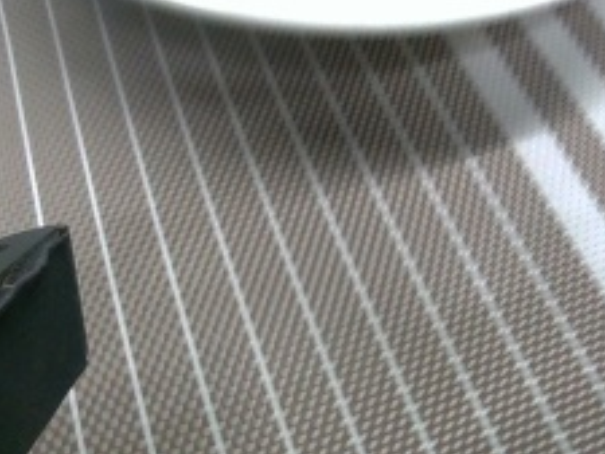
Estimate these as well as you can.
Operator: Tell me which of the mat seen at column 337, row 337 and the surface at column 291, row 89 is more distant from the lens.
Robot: surface at column 291, row 89
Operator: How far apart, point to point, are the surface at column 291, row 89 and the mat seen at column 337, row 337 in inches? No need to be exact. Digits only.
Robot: 3
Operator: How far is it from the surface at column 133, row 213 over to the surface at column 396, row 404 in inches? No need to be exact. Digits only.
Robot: 3
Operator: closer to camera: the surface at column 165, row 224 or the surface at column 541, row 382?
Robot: surface at column 541, row 382
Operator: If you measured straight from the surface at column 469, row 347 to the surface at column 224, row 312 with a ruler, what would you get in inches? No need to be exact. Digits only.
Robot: 2
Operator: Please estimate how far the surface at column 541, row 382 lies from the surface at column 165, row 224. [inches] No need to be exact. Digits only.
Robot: 4
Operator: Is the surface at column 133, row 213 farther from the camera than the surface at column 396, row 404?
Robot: yes
